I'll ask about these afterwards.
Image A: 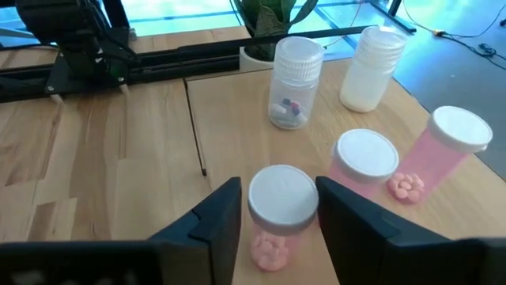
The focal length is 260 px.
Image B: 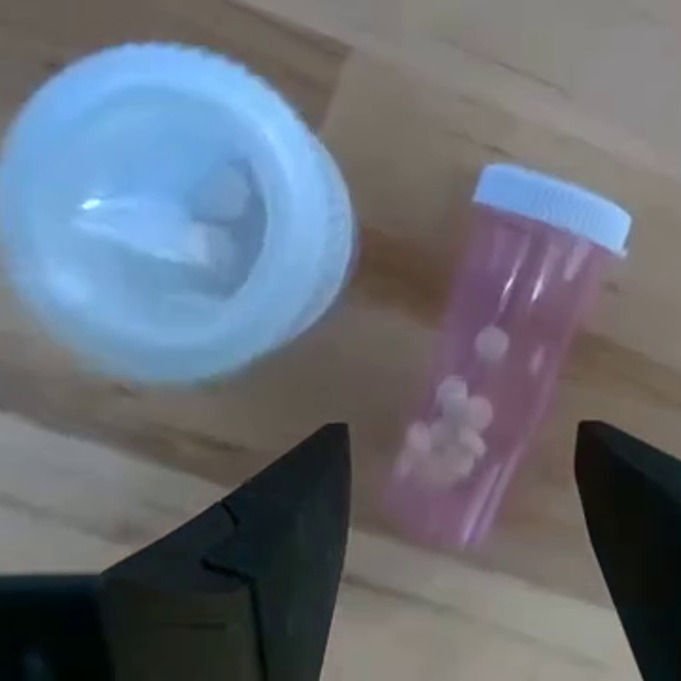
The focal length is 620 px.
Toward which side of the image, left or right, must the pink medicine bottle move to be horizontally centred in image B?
left
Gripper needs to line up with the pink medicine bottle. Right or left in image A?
right
